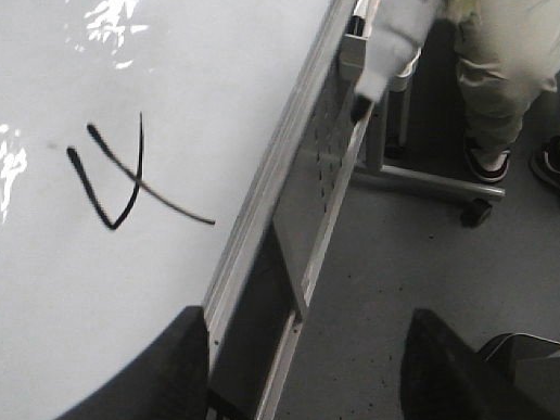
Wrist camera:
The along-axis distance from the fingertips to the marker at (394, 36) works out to 49 mm.
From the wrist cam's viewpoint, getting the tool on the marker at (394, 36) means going up.
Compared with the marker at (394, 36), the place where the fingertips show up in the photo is lower.
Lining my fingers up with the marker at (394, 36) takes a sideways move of 24 mm to the right.
